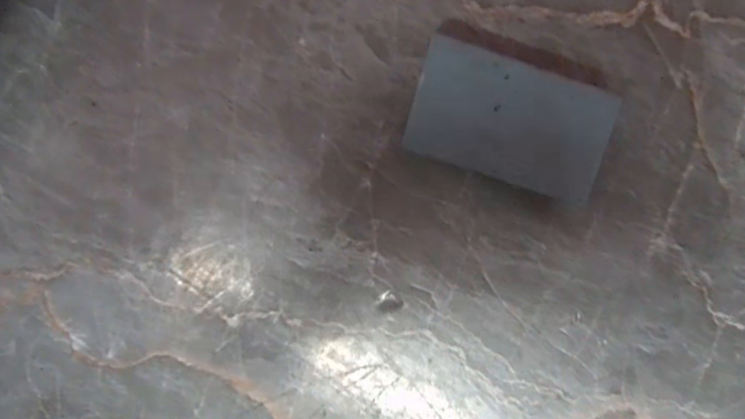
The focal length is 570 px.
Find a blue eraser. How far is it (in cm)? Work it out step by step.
Location: (513, 114)
Edge pixels: (419, 82), (606, 142)
Size in pixels = √((606 - 419)² + (142 - 82)²) = 196 px
Actual size ≈ 4.4 cm
Distance from the camera = focal length × actual size / size in pixels = 570 × 4.4 / 196 = 12.8 cm
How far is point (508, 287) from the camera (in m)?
0.143
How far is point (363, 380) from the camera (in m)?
0.147
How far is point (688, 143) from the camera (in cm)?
13.6
